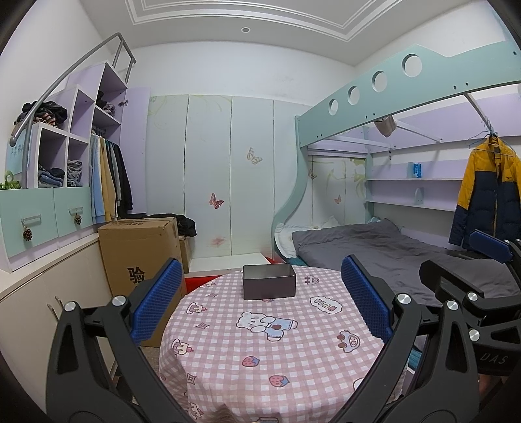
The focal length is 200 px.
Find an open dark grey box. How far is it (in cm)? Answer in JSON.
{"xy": [269, 281], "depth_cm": 49.7}
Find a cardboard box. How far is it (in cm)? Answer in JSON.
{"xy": [140, 251], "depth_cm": 89.2}
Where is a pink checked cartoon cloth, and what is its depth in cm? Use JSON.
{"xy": [260, 351], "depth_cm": 29.8}
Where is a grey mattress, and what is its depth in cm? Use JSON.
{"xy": [391, 251], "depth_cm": 119.4}
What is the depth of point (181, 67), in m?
1.519
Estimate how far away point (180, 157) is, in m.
1.587
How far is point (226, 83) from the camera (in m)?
1.654
